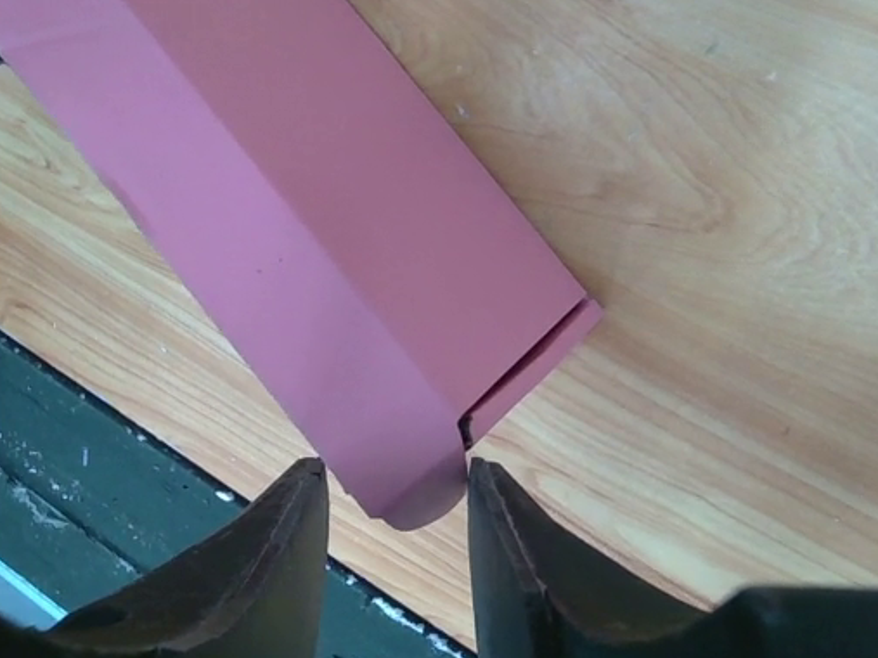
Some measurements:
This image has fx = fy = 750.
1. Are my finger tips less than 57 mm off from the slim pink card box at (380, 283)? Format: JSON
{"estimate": true}
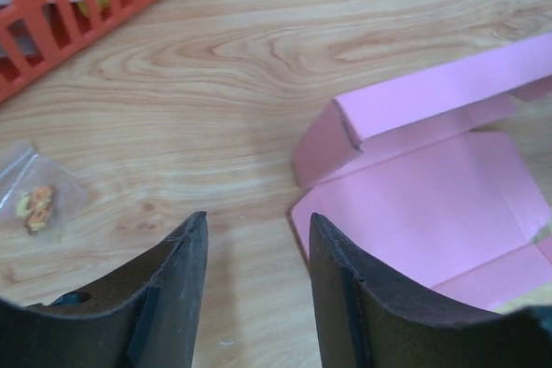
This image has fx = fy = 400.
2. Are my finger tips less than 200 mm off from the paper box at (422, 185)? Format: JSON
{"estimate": true}
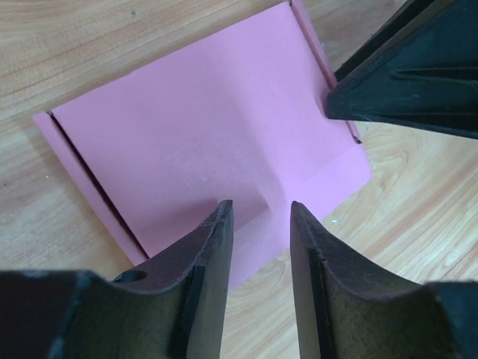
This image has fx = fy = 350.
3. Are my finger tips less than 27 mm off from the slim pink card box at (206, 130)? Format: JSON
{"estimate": false}
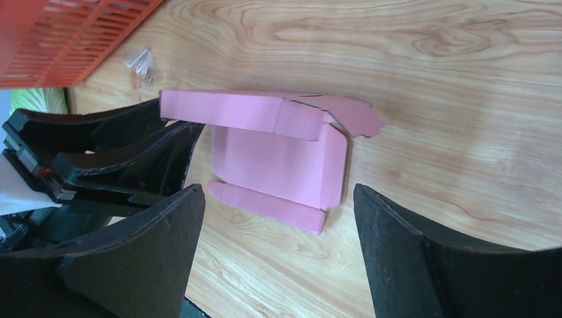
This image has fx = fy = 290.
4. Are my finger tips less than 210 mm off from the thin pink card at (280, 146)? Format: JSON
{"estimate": true}
